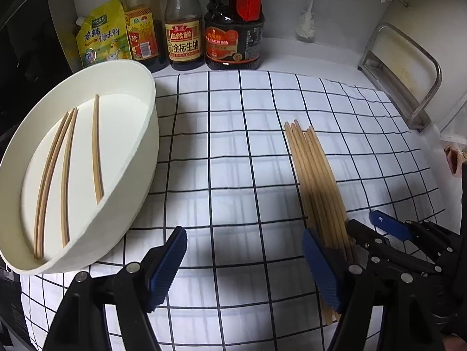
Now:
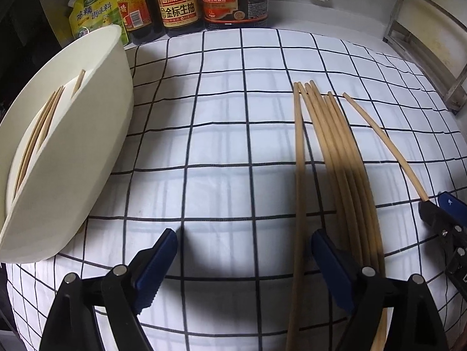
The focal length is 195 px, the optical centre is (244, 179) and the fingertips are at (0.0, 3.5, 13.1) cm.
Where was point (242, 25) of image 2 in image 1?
[239, 66]
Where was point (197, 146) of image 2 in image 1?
[215, 174]
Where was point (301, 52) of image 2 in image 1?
[287, 94]
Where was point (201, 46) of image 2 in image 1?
[207, 86]
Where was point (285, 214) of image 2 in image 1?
[280, 220]
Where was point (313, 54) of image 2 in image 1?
[297, 94]
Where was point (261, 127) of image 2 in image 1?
[259, 160]
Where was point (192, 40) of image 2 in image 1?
[199, 79]
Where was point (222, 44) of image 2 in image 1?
[224, 85]
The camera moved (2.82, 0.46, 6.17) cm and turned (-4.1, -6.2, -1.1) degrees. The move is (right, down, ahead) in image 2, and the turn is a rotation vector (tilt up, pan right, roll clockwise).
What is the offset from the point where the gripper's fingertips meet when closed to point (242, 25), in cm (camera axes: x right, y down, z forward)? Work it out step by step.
In image 1: (239, 66)
Lens distortion: significant, but it mostly cancels in the depth
With the camera's turn undone = (239, 66) rotated by (4.1, 6.2, 1.1) degrees = (263, 46)
Parallax in x = 263 - 242 = 21 px
Pixels from centre = 263 - 244 = 19 px
Depth = (focal length * move right - pixels from centre * move ahead) / parallax = (195 * 2.82 - 19 * 6.17) / 21 = (549.9 - 117.23) / 21 = 432.67 / 21 = 20.6 cm
Right of the camera ≈ -0.3 cm
Down from the camera ≈ -21.0 cm
Offset = (right, down, depth) - fingertips = (-0.3, -21.0, 20.6) - (0.0, 3.5, 13.1) = (-0.3, -24.5, 7.5) cm
Between the fingers? no
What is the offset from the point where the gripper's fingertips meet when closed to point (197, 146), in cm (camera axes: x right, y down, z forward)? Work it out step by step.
In image 1: (215, 174)
Lens distortion: small
With the camera's turn undone = (215, 174) rotated by (4.1, 6.2, 1.1) degrees = (236, 160)
Parallax in x = 236 - 197 = 39 px
Pixels from centre = 236 - 244 = -8 px
Depth = (focal length * move right - pixels from centre * move ahead) / parallax = (195 * 2.82 - (-8) * 6.17) / 39 = (549.9 - (-49.36)) / 39 = 599.26 / 39 = 15.4 cm
Right of the camera ≈ -3.9 cm
Down from the camera ≈ -2.7 cm
Offset = (right, down, depth) - fingertips = (-3.9, -2.7, 15.4) - (0.0, 3.5, 13.1) = (-3.9, -6.2, 2.3) cm
Between the fingers? no
